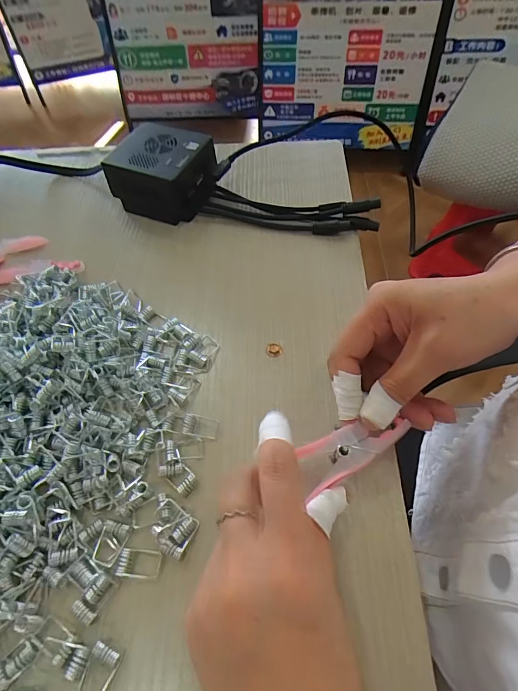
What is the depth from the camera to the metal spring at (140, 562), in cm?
21.5
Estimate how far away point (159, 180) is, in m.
0.34
